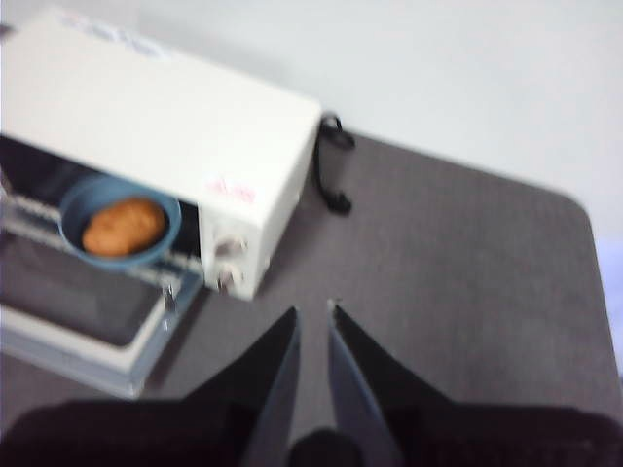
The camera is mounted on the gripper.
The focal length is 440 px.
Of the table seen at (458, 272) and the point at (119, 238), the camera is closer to the point at (119, 238).
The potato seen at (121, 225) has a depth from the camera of 461 millimeters.
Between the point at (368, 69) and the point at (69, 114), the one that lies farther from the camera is the point at (368, 69).
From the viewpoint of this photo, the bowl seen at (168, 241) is 464 millimeters away.
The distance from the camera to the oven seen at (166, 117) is 470 millimeters.
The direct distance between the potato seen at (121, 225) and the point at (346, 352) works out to 420 millimeters.
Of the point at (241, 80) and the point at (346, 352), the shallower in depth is the point at (346, 352).
